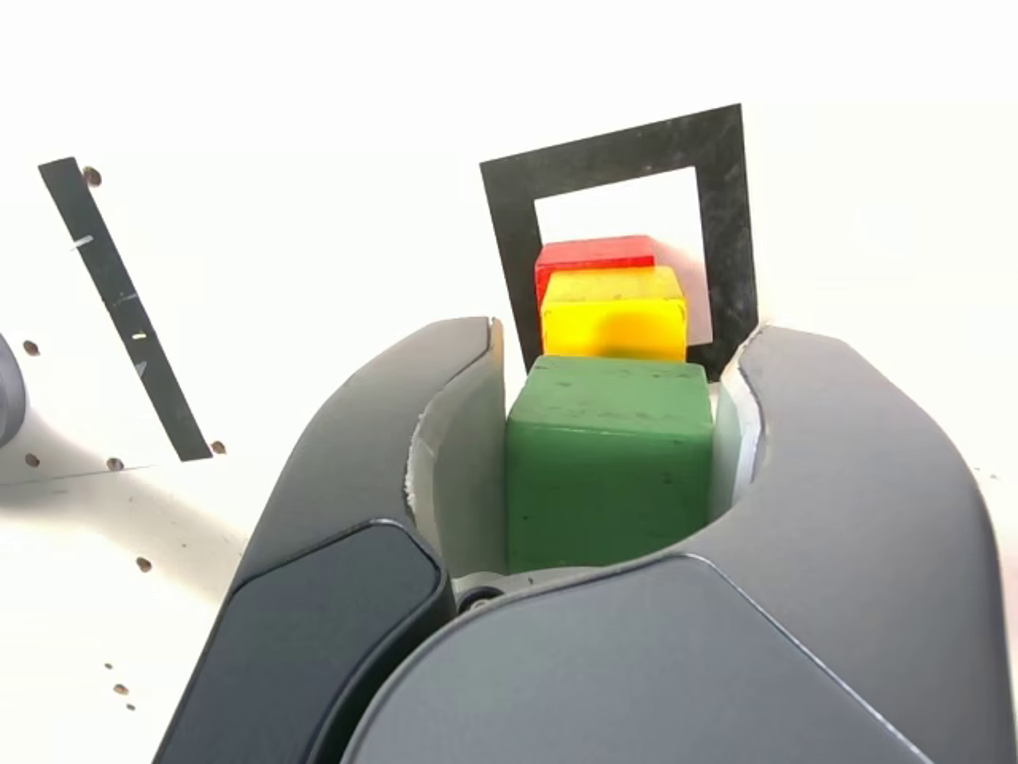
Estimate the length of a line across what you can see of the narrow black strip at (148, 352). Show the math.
Actual size ≈ 14.9 cm
Edges: (56, 162), (200, 458)
Apparent size = sqrt((200 - 56)^2 + (458 - 162)^2) = 329 px
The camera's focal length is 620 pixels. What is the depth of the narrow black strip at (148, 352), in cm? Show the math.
Depth = focal length * actual size / apparent size = 620 * 14.9 / 329 = 28.1 cm
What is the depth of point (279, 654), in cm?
6.2
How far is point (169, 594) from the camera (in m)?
0.36
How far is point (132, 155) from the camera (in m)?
0.26
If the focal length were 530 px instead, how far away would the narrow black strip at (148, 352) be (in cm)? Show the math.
Depth = focal length * actual size / apparent size = 530 * 14.9 / 329 = 24.0 cm
